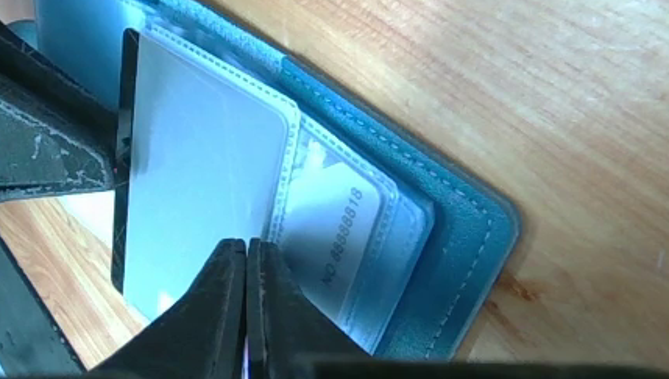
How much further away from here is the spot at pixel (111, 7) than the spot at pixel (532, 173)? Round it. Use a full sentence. The depth offset of the spot at pixel (111, 7) relative to the spot at pixel (532, 173) is 0.06 metres.
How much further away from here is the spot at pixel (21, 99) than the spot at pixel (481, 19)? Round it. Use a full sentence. The depth offset of the spot at pixel (21, 99) relative to the spot at pixel (481, 19) is 0.05 metres.
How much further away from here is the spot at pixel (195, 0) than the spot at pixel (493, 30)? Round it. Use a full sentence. The depth offset of the spot at pixel (195, 0) relative to the spot at pixel (493, 30) is 0.05 metres.
